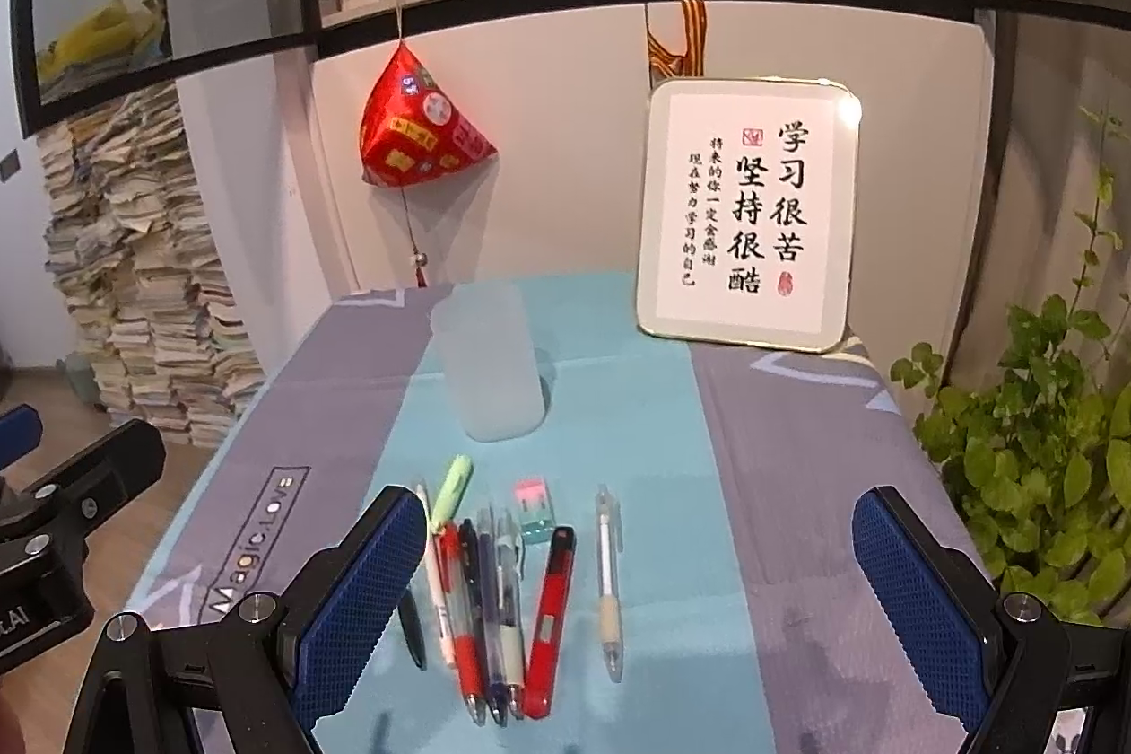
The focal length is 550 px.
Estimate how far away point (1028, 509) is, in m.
0.46
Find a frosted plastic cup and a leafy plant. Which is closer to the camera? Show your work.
Frosted plastic cup: at (499, 347), depth ~ 36.5 cm
Leafy plant: at (1057, 465), depth ~ 48.4 cm
Compare the depths: 36.5 < 48.4
Closer: frosted plastic cup
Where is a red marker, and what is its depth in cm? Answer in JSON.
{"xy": [563, 542], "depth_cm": 30.8}
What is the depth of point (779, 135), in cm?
45.6
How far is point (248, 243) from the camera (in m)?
0.75
